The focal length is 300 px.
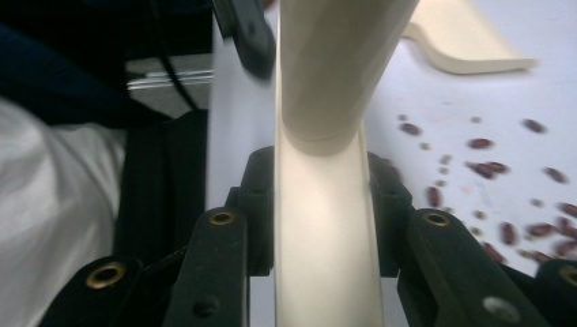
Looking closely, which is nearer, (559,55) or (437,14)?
(559,55)

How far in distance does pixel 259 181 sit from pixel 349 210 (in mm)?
27

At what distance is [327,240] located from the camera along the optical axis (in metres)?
0.078

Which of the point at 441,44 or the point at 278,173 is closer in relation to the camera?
the point at 278,173

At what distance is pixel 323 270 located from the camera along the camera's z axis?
2.92 inches

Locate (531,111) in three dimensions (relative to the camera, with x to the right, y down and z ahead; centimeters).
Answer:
(22.3, -4.8, 26.9)

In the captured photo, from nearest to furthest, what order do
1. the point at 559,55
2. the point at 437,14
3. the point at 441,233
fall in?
the point at 441,233 < the point at 559,55 < the point at 437,14

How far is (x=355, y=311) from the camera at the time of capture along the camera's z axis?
0.229 ft

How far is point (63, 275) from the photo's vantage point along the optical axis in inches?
8.00

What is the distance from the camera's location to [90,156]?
268mm

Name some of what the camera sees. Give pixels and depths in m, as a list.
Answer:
- handle (340, 61): 0.064 m

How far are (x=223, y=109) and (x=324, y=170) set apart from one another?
20.3 cm

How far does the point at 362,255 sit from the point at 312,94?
0.141 ft

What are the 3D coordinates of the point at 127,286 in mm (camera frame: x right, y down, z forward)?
(-30, 23, 55)

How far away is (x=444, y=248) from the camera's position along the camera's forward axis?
6.1 centimetres

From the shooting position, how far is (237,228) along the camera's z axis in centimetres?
6.8

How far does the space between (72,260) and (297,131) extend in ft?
0.703

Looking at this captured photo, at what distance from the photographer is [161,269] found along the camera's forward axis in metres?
0.066
